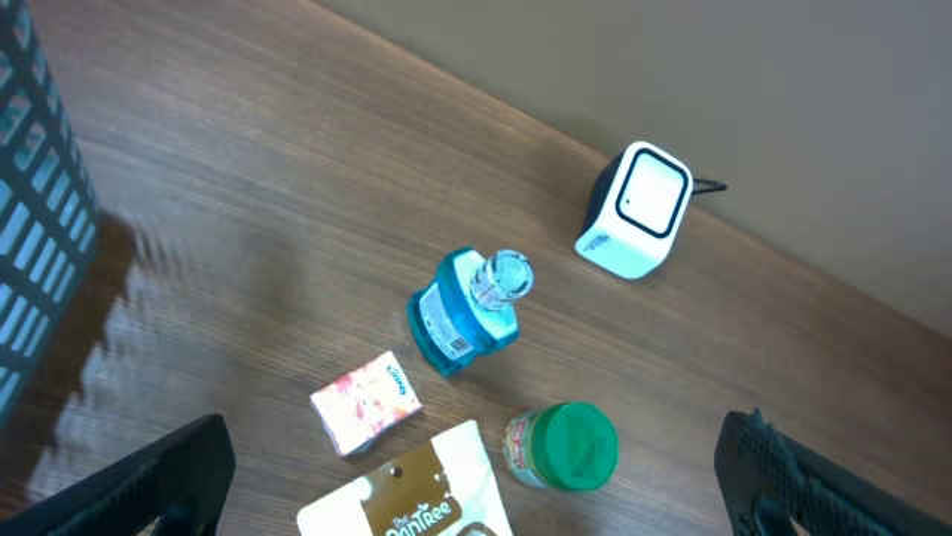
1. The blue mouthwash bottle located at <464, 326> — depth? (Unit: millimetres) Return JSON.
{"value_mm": 337}
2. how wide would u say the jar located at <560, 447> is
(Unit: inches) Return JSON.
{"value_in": 2.4}
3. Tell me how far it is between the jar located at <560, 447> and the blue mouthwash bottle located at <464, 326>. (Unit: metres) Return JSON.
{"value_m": 0.121}
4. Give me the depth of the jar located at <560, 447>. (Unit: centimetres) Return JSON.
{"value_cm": 36.4}
